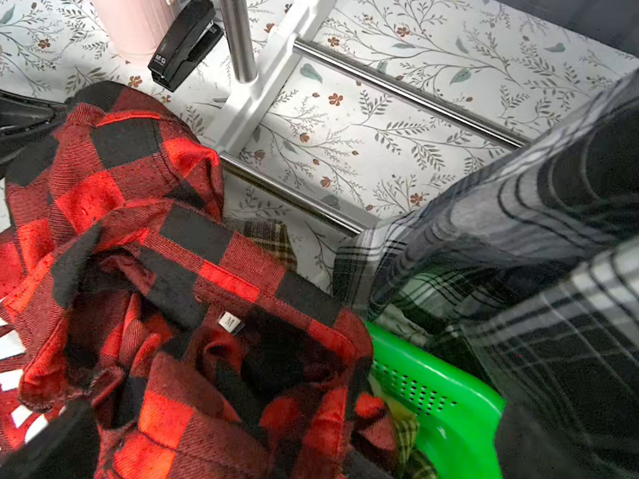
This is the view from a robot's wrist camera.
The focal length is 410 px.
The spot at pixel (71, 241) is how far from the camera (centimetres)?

Approximately 23.1 centimetres.

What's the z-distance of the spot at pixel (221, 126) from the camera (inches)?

Looks like 15.5 inches.

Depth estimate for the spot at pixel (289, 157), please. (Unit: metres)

Somewhere near 0.435 metres.

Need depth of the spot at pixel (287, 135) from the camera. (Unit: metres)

It's roughly 0.442 metres from the lens.

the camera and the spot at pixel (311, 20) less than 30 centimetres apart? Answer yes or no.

No

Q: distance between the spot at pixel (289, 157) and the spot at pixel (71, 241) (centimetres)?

Close to 24.6 centimetres.

